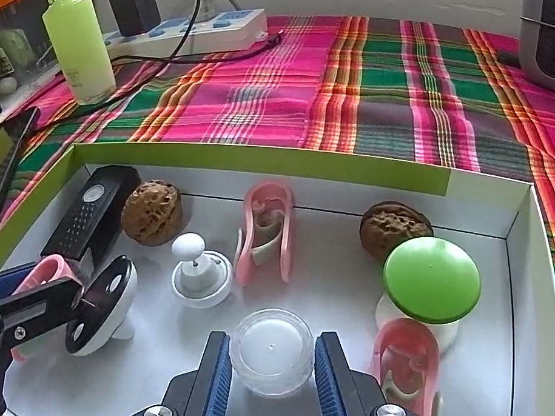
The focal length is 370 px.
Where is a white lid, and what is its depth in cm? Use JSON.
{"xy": [272, 350], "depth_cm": 11.5}
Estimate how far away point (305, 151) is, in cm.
15.3
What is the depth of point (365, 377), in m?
0.094
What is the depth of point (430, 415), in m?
0.106
